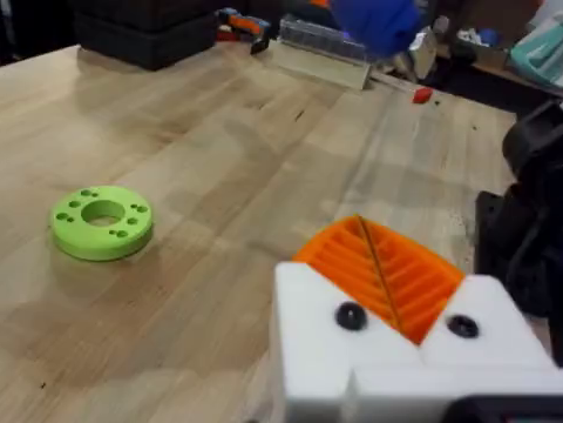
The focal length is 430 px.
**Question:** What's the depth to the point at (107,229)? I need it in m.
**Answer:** 0.365

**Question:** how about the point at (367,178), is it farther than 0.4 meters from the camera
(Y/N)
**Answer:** Y

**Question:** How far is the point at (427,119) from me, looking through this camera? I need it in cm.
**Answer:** 77.7

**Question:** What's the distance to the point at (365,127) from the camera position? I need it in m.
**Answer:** 0.699

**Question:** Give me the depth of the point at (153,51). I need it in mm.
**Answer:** 688

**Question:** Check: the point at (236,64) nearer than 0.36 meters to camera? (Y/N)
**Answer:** N

